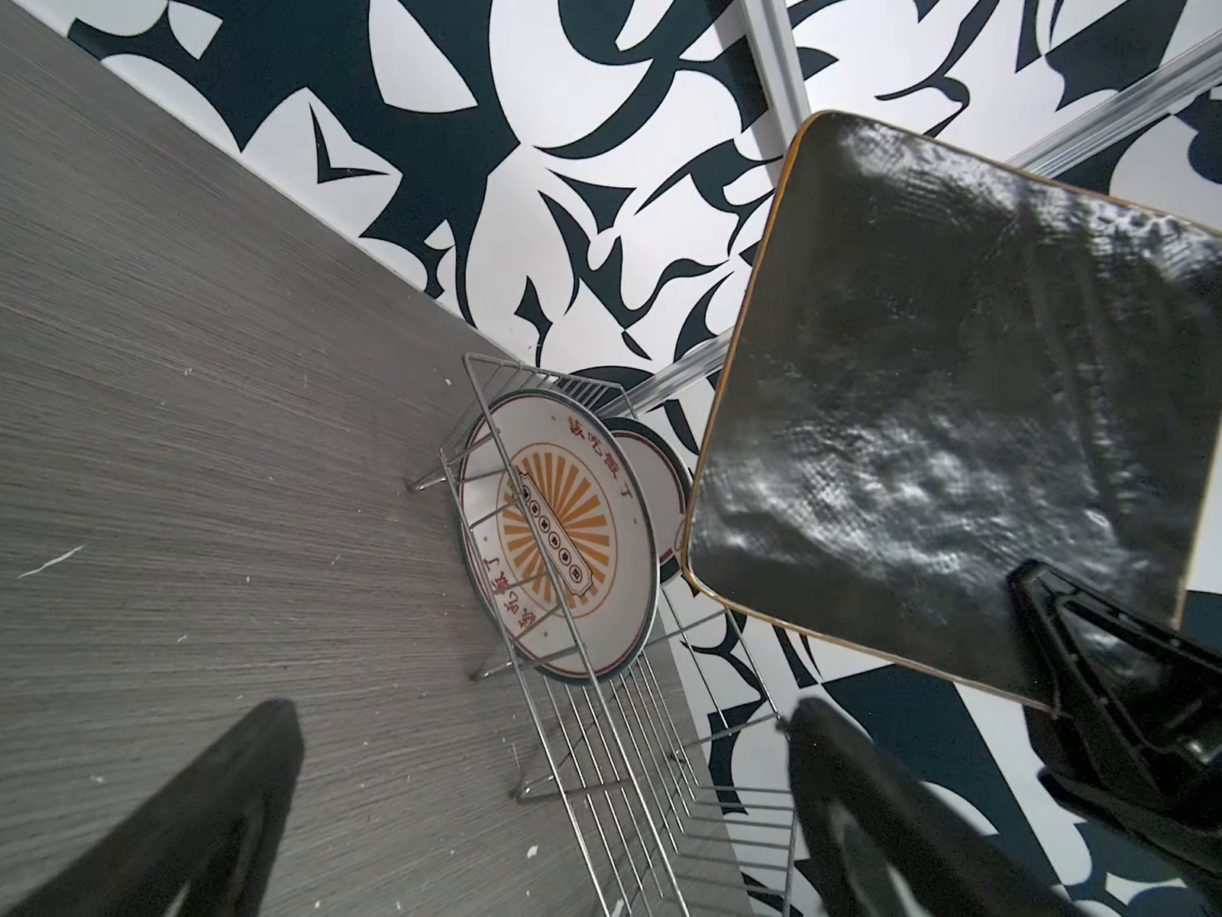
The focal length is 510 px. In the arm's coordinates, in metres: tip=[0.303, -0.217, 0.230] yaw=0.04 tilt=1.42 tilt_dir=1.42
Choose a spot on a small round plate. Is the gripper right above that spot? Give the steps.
Small round plate: at (576, 479)
Where the gripper would land: (40, 911)
Offset right in the picture ≈ 0.142 m
Offset up in the picture ≈ 0.219 m
Picture right, in the arm's axes = (cos(yaw), sin(yaw)) = (cos(0.04), sin(0.04)) = (0.999, 0.040)
Picture up, in the arm's axes = (-sin(yaw), cos(yaw)) = (-0.040, 0.999)
Move = offset right × picture right + offset up × picture up = 0.142 × (0.999, 0.040) + 0.219 × (-0.040, 0.999) = (0.133, 0.224) m
Target = tip + move = (0.303, -0.217) + (0.133, 0.224) = (0.436, 0.007) m
Distance to move = √(0.133² + 0.224²) = 0.261 m
Lined up (within 0.02 m)? 0.261 ≥ 0.02, so no
